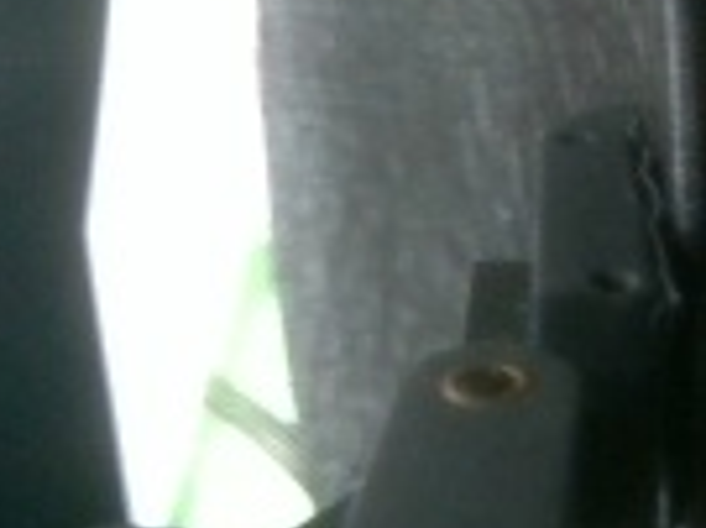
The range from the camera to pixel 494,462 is 6.3 cm.
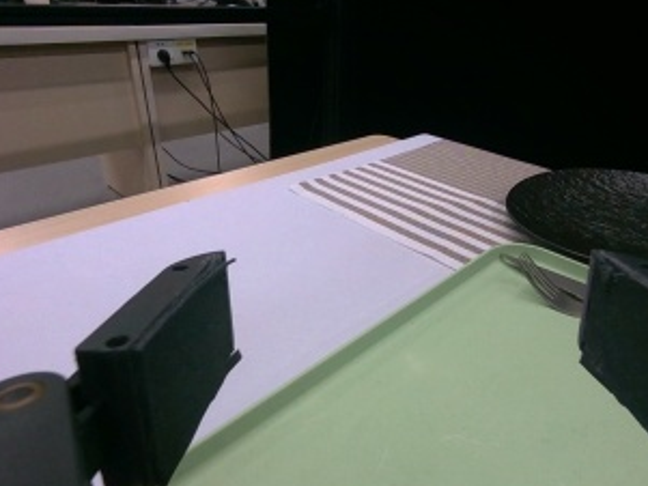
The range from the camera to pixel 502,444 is 23.0 cm.
